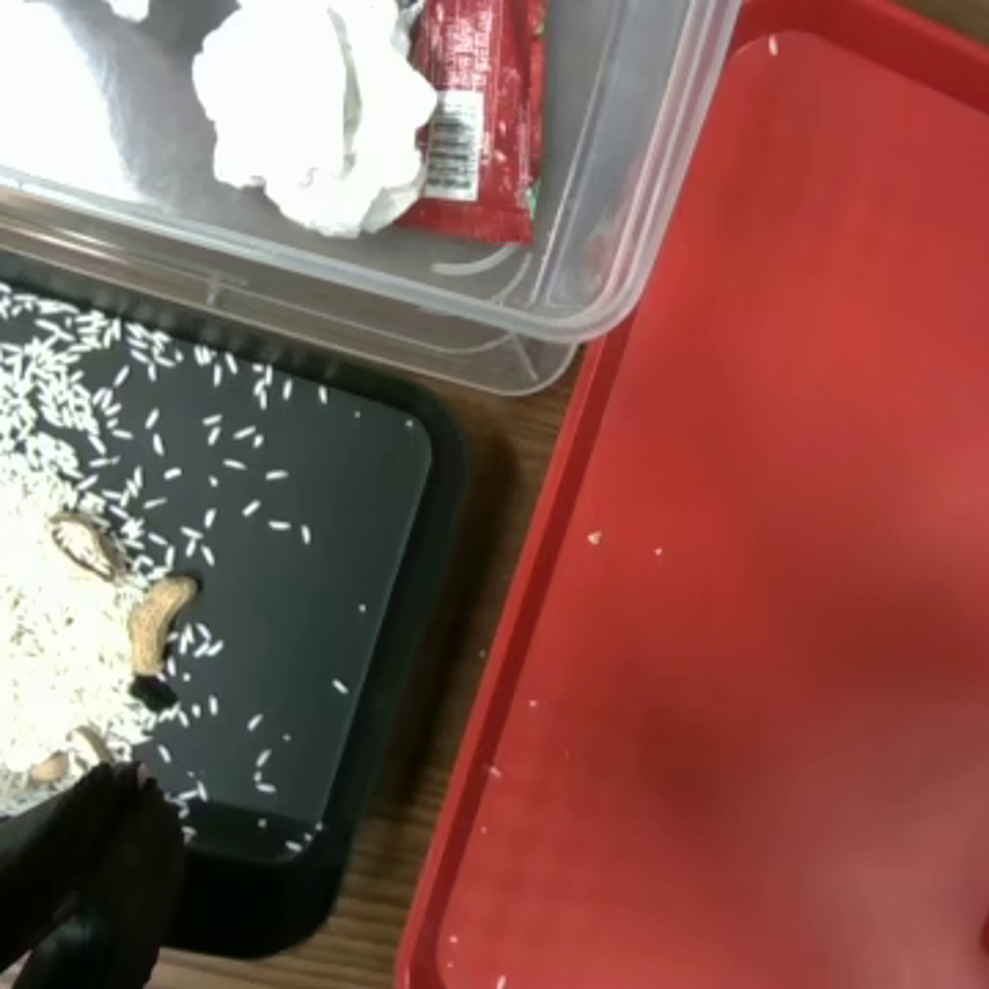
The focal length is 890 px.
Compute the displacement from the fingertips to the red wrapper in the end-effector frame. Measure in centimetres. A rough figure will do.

4 left, 8 up, 24 forward

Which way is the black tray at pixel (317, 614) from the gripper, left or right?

left

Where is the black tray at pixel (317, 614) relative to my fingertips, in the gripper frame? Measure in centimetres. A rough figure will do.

10 left, 10 down, 18 forward

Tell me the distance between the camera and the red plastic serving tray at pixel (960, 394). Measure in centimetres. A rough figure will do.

34

